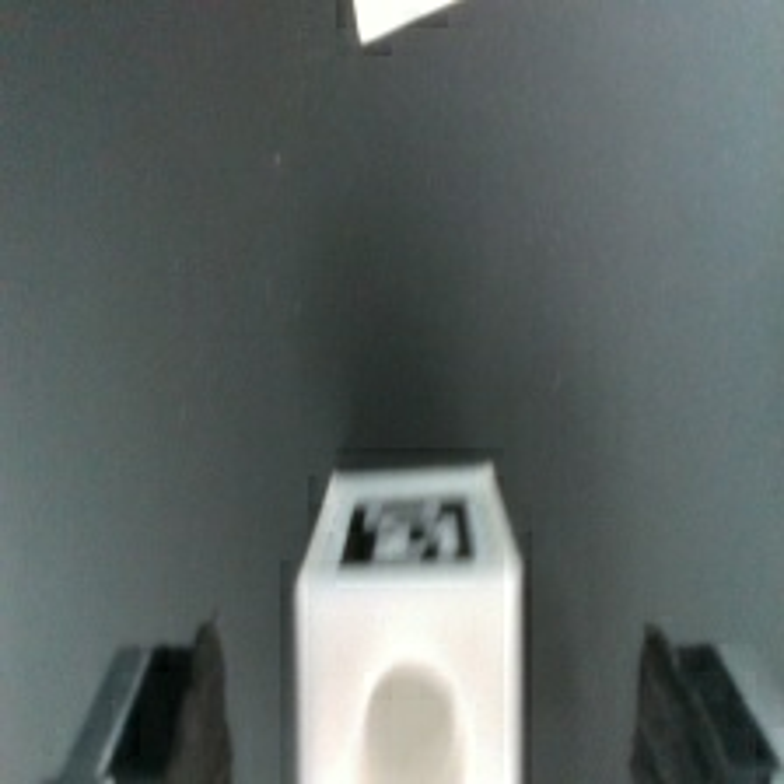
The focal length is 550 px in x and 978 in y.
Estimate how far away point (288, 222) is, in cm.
10.3
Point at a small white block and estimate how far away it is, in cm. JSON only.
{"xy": [411, 582], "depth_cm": 7.8}
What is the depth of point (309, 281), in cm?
10.4
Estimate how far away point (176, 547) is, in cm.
10.9
